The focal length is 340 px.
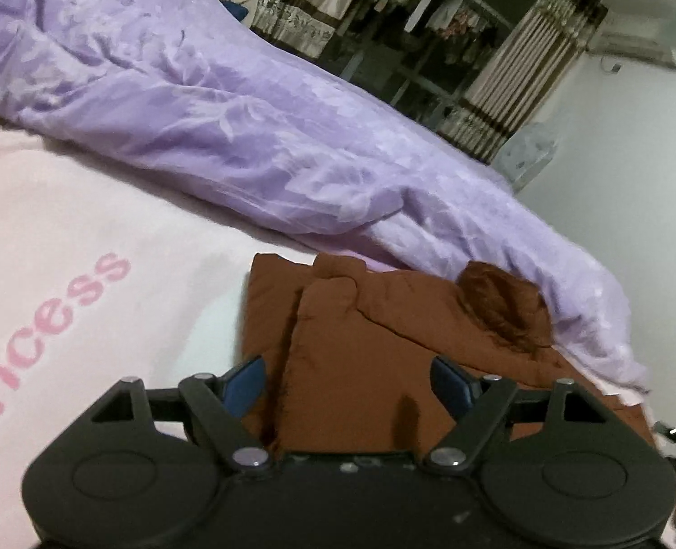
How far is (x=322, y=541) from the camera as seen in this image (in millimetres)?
38

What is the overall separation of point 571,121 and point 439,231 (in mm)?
2398

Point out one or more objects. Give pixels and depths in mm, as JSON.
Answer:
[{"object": "pink bed blanket", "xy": [73, 210], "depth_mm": 200}, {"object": "brown padded jacket", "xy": [366, 345], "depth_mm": 223}, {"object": "rumpled purple quilt", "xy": [235, 129], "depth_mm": 298}]

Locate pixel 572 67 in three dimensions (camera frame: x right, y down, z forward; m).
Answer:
(1.824, -1.654, 1.758)

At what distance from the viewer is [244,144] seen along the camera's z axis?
0.980ft

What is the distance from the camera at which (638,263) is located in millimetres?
1165

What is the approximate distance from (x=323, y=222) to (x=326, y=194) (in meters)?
0.03

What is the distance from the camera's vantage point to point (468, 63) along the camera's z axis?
2.46 m

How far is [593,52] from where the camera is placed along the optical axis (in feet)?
5.26

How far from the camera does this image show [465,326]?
0.32 meters

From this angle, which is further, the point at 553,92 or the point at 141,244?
the point at 553,92

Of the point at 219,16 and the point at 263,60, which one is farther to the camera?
the point at 219,16

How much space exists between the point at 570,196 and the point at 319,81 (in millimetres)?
1930

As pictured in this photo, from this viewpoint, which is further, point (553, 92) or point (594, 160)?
point (553, 92)

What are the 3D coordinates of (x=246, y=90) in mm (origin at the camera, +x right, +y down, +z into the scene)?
(-134, -266, 418)

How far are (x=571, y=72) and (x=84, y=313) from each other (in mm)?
3052

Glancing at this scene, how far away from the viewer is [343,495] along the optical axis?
4.9cm

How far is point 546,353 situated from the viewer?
0.36m
